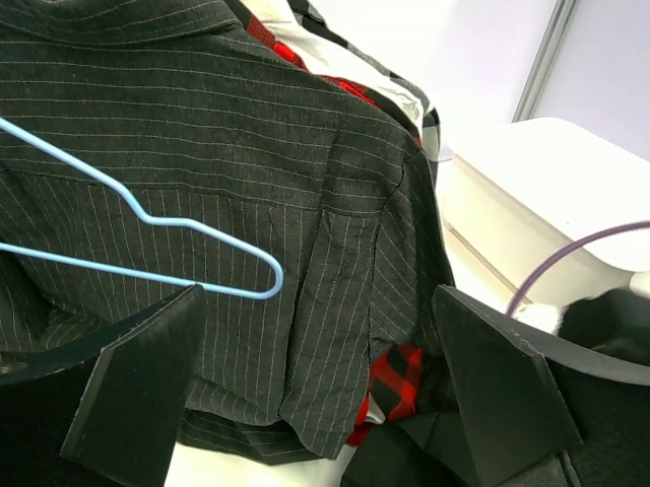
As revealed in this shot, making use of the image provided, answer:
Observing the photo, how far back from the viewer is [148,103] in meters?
0.26

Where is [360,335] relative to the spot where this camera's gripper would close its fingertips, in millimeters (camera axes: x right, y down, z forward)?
(30, 55, 184)

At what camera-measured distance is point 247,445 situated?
0.43 m

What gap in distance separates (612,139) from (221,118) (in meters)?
0.86

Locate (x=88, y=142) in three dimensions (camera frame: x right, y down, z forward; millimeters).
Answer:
(-170, -75, 280)

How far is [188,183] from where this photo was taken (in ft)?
0.94

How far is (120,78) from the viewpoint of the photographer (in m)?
0.25

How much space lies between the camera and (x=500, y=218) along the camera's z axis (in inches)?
23.03

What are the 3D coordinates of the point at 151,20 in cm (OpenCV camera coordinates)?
(-9.7, -12.6, 21.8)

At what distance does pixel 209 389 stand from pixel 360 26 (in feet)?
2.00

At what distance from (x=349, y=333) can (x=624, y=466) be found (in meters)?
0.27

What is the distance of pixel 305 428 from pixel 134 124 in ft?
0.91

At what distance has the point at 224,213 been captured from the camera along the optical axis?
0.962ft

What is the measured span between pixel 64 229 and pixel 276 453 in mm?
301

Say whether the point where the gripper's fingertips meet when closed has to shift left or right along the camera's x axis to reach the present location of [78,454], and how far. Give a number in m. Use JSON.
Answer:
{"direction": "left", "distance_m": 0.044}

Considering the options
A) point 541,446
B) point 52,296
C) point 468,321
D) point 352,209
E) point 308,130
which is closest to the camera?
point 541,446

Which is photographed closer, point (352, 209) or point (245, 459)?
point (352, 209)

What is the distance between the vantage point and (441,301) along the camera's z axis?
14.5 centimetres

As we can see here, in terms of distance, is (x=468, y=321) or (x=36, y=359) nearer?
(x=36, y=359)

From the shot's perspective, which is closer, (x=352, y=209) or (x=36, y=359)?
(x=36, y=359)

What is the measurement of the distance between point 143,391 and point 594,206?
0.64m

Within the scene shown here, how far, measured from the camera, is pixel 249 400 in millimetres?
344

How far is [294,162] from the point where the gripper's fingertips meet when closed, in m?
0.14

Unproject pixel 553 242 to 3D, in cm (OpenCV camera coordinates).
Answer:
(29.2, -0.5, 50.7)

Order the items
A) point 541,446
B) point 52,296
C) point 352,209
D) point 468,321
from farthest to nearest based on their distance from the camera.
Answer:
point 52,296
point 352,209
point 468,321
point 541,446

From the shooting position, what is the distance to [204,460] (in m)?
0.43

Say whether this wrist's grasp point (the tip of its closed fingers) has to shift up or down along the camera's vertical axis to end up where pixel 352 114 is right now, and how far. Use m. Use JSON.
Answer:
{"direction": "up", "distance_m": 0.104}
